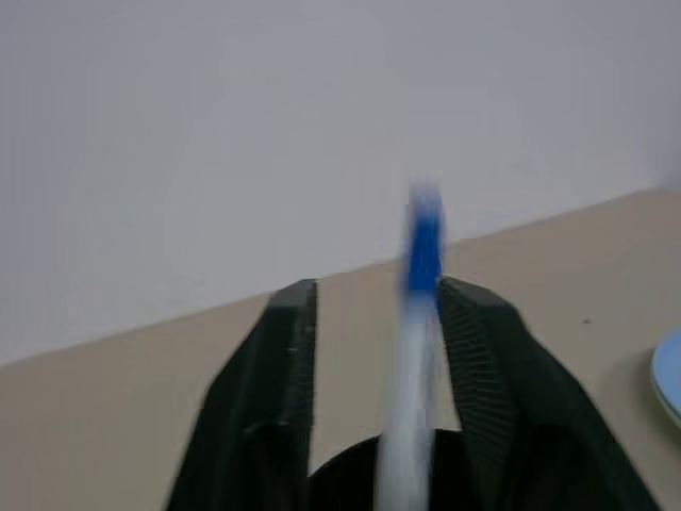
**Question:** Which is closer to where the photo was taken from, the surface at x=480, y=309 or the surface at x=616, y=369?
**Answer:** surface at x=480, y=309

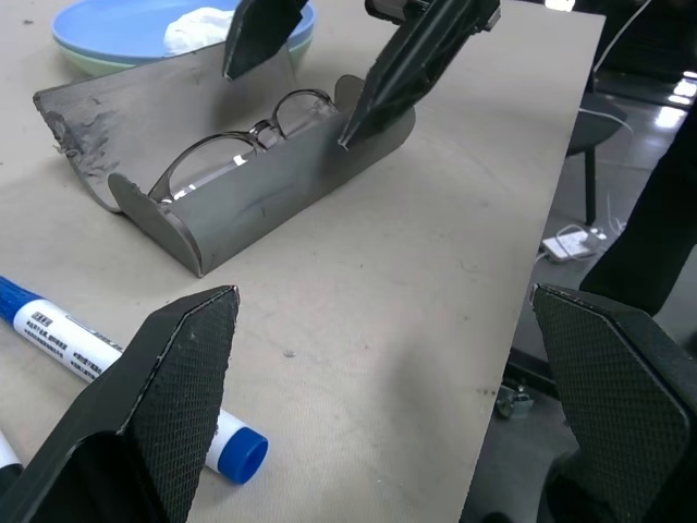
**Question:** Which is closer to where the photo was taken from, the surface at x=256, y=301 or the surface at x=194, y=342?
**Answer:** surface at x=194, y=342

